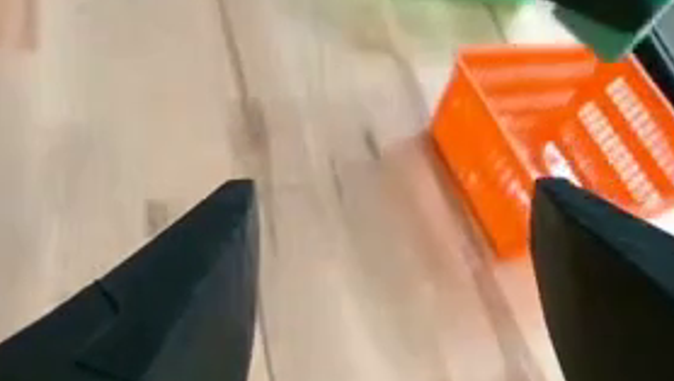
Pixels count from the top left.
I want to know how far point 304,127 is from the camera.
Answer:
~0.417 metres
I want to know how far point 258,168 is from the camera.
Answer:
~0.387 metres
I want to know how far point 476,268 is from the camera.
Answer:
~0.414 metres
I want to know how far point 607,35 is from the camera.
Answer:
~0.222 metres
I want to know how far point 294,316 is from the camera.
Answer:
~0.351 metres
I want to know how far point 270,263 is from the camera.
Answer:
~0.361 metres
